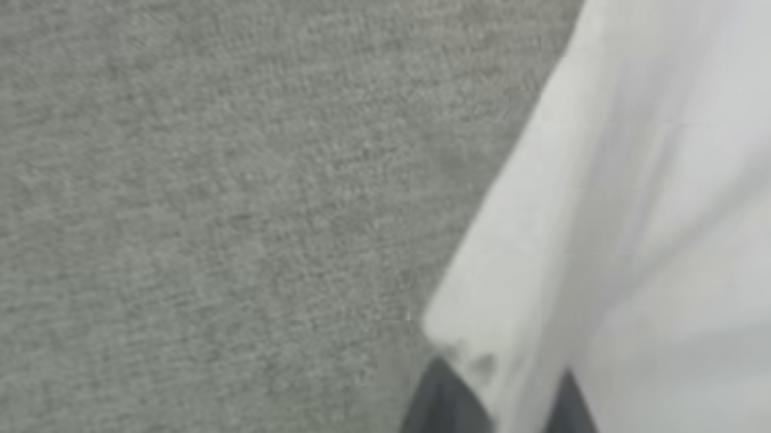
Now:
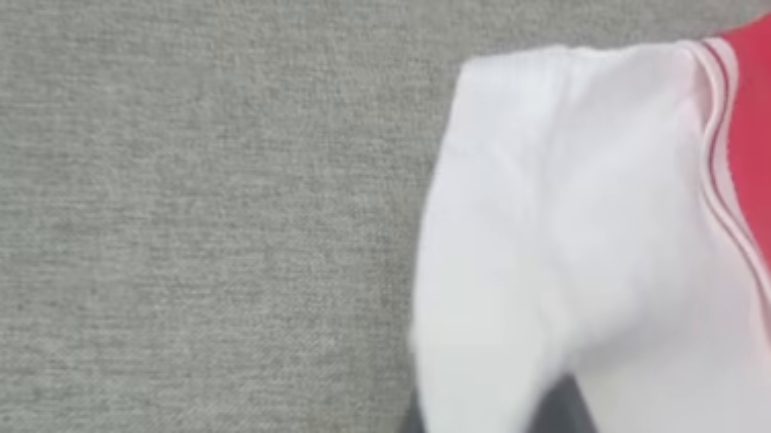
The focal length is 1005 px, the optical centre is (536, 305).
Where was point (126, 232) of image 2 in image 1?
out of view
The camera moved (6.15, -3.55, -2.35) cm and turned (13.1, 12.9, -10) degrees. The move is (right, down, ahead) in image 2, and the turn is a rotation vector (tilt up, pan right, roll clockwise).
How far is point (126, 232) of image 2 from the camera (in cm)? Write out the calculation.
Same point in image 1: out of view, so can't triangulate
Estimated depth ≈ 20.1 cm
